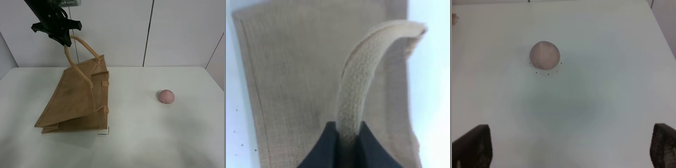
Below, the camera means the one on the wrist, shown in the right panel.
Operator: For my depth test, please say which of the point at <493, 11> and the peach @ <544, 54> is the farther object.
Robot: It's the point at <493, 11>.
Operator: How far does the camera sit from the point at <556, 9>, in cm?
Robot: Around 63.4 cm.
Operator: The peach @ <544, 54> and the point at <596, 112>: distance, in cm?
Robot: That's roughly 16.0 cm.
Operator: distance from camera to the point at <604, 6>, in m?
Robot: That's 0.644 m.
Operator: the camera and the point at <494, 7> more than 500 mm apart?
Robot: Yes
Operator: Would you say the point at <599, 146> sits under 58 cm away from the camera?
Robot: Yes
